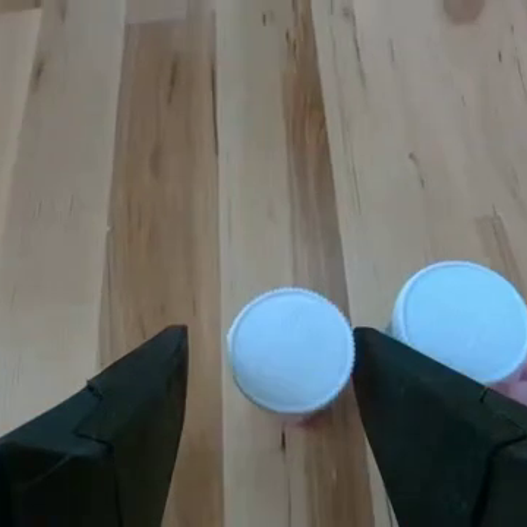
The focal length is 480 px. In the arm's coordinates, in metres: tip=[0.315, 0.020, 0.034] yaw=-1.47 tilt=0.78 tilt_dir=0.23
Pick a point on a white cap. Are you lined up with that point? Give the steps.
White cap: pixel (461, 319)
Where the gripper would land if lowered straight down: (279, 349)
Gap right in the image ~ 0.037 m
Gap up in the image ~ 0.001 m
Image right, in the arm's axes = (cos(yaw), sin(yaw)) = (cos(-1.47), sin(-1.47)) = (0.101, -0.995)
Image up, in the arm's axes = (-sin(yaw), cos(yaw)) = (0.995, 0.101)
Move = gap right * image right + gap up * image up = 0.037 * (0.101, -0.995) + 0.001 * (0.995, 0.101) = (0.005, -0.037) m
New position = tip + move = (0.315, 0.020) + (0.005, -0.037) = (0.320, -0.017) m
Length of the move = sqrt(0.005**2 + (-0.037)**2) = 0.037 m
Lined up (within 0.02 m)? 0.037 >= 0.02, so no
